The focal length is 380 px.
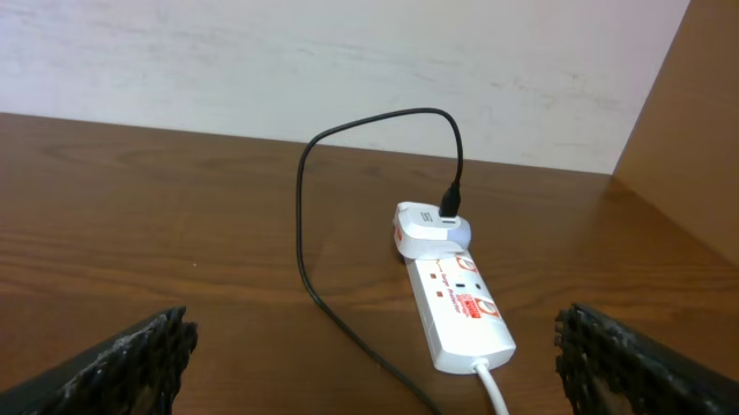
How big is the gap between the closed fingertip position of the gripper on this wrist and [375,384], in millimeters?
187

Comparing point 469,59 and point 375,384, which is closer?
point 375,384

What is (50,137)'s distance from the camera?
0.520 meters

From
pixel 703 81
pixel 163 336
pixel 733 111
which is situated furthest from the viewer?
pixel 703 81

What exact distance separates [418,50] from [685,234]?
1.527ft

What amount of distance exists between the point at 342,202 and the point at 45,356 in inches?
11.93

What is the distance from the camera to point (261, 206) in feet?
1.414

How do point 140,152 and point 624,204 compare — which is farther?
point 624,204

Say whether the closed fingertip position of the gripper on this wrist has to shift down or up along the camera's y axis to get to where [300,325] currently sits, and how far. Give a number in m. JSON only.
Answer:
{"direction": "down", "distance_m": 0.060}

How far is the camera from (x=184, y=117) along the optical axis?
570mm

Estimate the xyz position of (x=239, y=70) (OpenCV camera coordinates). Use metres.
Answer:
(-0.184, -0.196, 0.544)

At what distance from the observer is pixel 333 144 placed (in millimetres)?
617

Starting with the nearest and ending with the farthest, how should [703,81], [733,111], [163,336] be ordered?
[163,336]
[733,111]
[703,81]

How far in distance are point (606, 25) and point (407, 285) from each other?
1.699 feet

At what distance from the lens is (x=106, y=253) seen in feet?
1.112

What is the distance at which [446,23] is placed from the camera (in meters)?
0.537

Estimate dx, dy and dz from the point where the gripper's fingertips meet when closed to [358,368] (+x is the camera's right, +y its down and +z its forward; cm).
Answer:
(-0.5, 8.2, 17.4)

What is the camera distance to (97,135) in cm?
54.0

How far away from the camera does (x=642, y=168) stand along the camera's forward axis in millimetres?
630

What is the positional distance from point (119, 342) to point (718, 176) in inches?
27.25

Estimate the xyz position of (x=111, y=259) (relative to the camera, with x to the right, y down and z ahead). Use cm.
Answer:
(-22.7, 4.9, 33.1)

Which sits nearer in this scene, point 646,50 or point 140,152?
point 140,152

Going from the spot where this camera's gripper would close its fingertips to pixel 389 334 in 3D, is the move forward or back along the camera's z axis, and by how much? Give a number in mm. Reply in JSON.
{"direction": "forward", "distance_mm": 205}

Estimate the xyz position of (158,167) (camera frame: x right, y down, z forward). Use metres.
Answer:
(-0.269, -0.049, 0.483)

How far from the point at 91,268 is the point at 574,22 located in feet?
2.223

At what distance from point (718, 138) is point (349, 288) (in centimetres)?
55.6

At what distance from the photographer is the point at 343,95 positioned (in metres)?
0.576
